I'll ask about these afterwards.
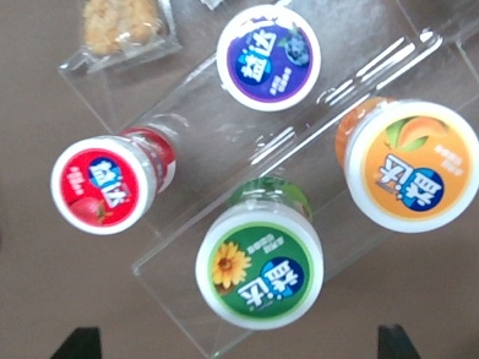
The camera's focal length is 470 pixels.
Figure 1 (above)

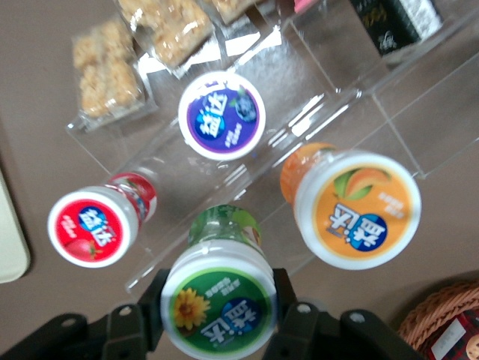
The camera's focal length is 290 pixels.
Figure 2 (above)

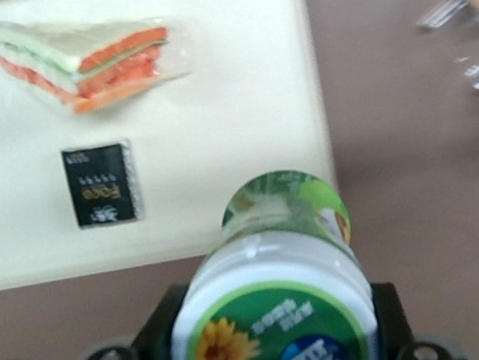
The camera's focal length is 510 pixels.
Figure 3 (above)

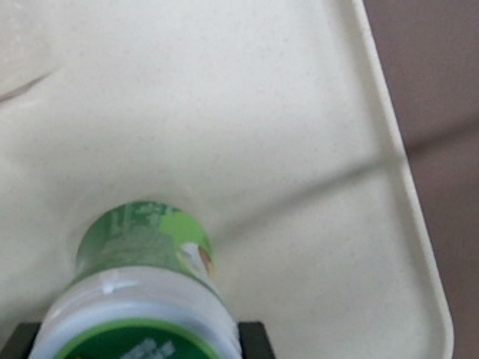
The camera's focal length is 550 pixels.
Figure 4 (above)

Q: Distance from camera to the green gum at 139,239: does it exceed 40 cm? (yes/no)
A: no
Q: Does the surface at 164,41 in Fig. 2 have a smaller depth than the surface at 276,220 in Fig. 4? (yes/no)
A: no
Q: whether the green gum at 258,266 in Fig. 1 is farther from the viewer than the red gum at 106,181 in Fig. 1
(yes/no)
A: no
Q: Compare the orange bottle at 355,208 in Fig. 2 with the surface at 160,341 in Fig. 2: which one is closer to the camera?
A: the orange bottle at 355,208 in Fig. 2
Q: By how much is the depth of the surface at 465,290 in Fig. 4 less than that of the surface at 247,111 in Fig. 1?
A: 18.5 cm
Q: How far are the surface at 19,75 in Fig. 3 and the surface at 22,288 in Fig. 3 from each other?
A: 22.2 cm
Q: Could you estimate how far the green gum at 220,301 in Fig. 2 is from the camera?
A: 12.7 cm
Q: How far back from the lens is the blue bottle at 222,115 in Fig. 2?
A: 18.0 cm
